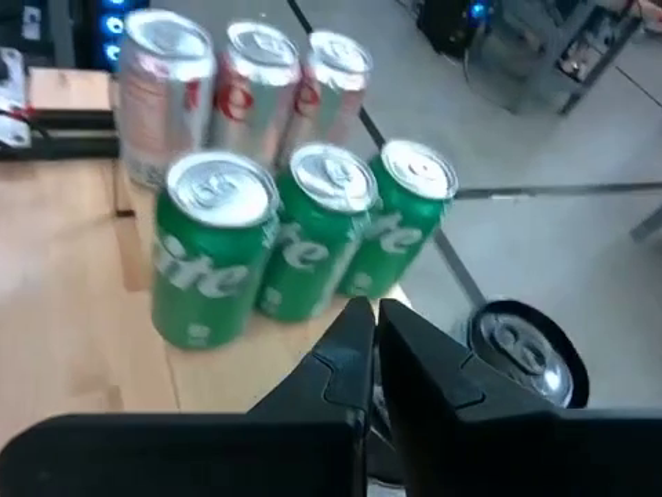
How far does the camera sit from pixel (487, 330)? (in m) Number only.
0.178
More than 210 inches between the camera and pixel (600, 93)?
no
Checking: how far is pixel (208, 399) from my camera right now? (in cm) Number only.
28.0
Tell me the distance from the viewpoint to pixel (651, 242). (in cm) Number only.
244.7
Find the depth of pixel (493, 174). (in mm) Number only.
2402
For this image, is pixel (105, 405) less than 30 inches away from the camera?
yes
